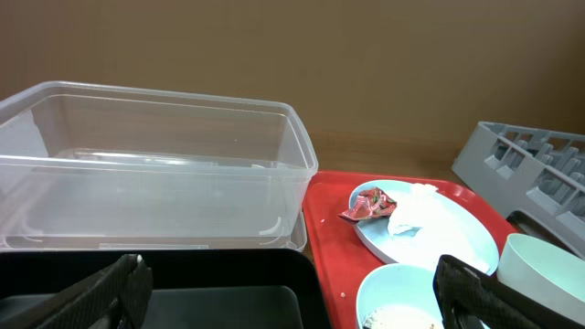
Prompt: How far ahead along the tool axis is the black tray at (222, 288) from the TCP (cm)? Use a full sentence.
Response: The along-axis distance from the fingertips to the black tray at (222, 288) works out to 12.3 centimeters.

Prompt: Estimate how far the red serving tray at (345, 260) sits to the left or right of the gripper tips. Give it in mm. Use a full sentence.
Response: The side-to-side move that centers the gripper on the red serving tray at (345, 260) is 58 millimeters to the right.

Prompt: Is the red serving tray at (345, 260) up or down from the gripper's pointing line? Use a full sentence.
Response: In the tool frame, pointing straight at the red serving tray at (345, 260) requires the gripper to move down.

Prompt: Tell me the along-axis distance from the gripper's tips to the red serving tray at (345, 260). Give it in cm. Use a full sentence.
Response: Counting only the direction the gripper points, the red serving tray at (345, 260) is ahead of the jaw tips by 17.5 centimeters.

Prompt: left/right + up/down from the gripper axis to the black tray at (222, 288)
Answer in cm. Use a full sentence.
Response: To center the black tray at (222, 288) on the tool axis, the gripper moves 6.4 centimeters to the left and 14.8 centimeters down.

